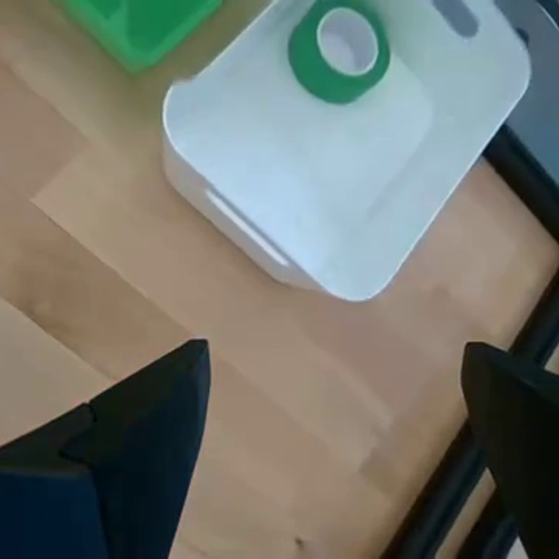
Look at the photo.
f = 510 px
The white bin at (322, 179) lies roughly 23.6 centimetres from the fingertips.
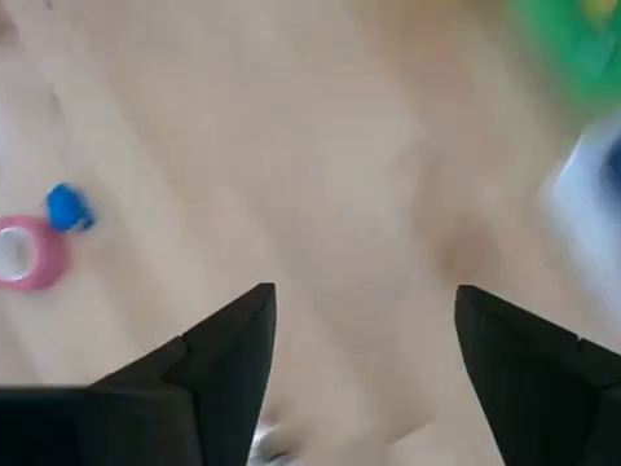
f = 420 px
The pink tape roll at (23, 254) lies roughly 34.3 centimetres from the fingertips.
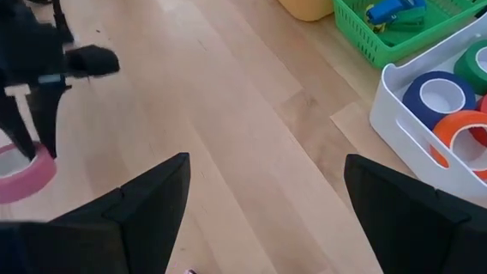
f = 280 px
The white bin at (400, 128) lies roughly 20.2 centimetres from the fingertips.
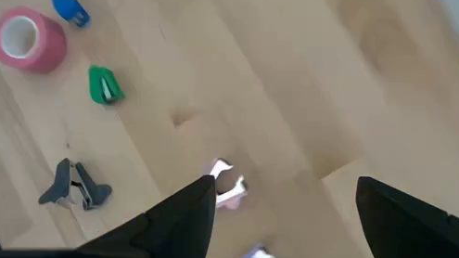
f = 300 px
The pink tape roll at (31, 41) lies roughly 34.6 centimetres from the fingertips.
